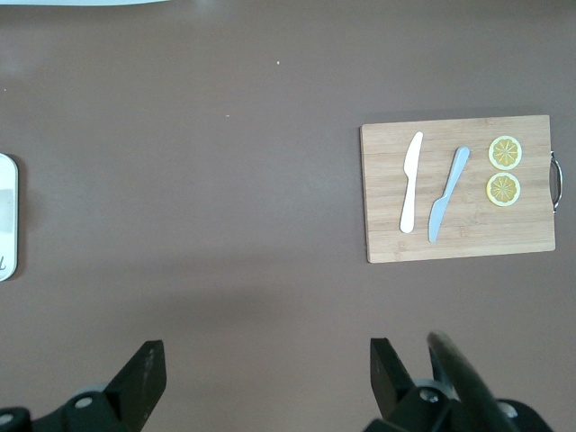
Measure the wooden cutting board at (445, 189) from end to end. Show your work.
Actual span ≈ 32.3 cm
Opposite edges: (365, 194), (548, 183)
Apparent span = √((548 - 365)² + (194 - 183)²) = 183 px
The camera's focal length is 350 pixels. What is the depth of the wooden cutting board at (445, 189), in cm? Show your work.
Depth = focal length · actual span / apparent span = 350 · 32.3 / 183 = 61.8 cm
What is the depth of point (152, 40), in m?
0.597
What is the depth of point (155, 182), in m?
0.599
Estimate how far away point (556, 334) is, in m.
0.613
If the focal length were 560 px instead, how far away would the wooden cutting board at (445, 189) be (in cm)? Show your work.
Depth = focal length · actual span / apparent span = 560 · 32.3 / 183 = 98.8 cm
